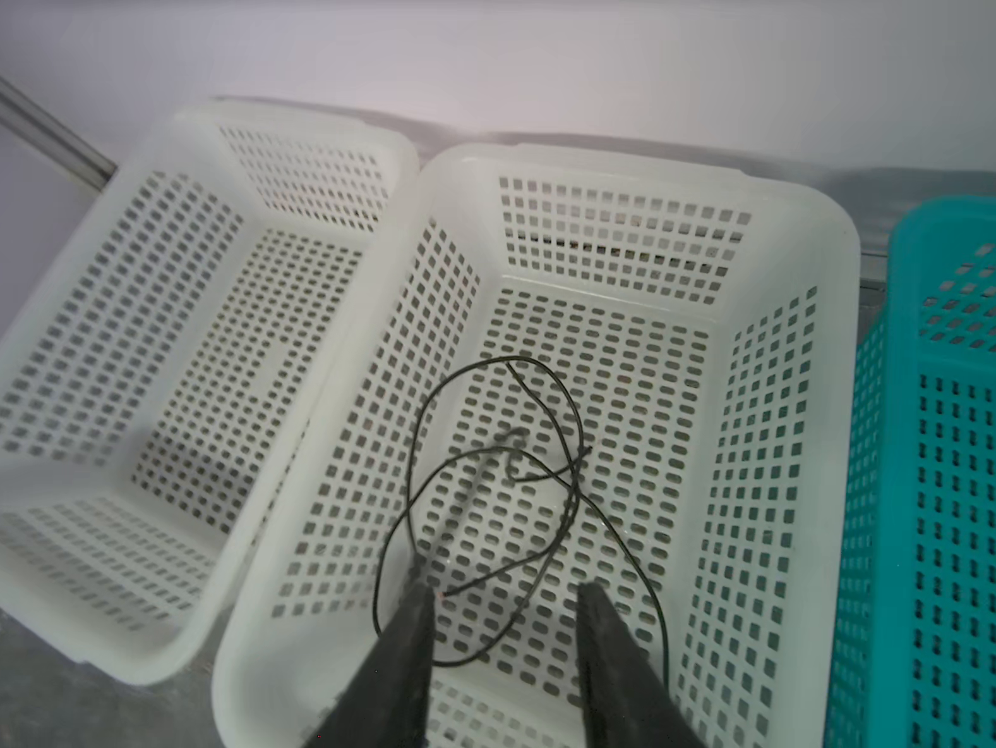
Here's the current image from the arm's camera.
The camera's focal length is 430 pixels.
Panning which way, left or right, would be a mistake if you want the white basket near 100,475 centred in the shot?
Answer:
Right
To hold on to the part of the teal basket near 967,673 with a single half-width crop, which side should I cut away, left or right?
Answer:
Left
